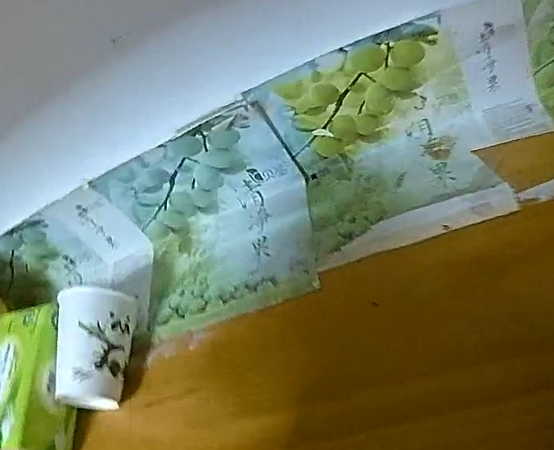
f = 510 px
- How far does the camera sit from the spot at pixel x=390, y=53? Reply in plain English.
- The spot at pixel x=390, y=53 sits about 337 mm away.
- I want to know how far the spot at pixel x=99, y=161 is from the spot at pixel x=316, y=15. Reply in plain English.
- That's roughly 201 mm.
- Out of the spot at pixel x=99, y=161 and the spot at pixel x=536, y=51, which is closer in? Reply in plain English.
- That would be the spot at pixel x=536, y=51.
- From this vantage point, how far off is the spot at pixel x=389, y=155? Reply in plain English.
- Roughly 396 mm from the viewpoint.
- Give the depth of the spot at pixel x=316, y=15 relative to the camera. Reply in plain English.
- That's 314 mm.
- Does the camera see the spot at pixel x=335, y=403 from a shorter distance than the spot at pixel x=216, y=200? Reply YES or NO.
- YES
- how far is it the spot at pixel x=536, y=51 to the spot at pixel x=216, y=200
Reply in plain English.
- 290 mm or so.
